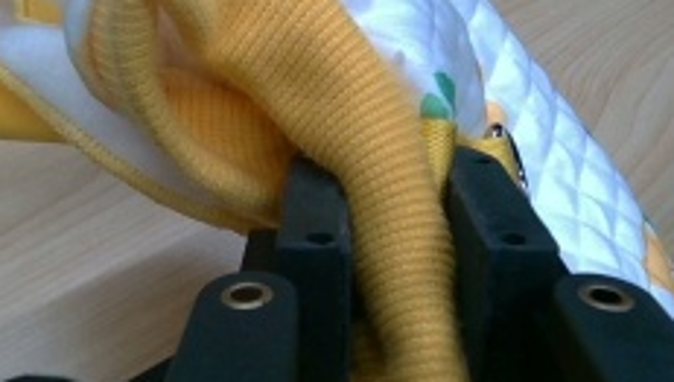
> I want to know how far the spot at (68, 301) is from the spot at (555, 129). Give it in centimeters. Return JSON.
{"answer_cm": 16.9}
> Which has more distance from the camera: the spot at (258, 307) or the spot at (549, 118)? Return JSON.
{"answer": "spot at (549, 118)"}
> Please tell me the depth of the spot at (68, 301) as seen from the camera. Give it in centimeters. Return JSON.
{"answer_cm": 21.8}
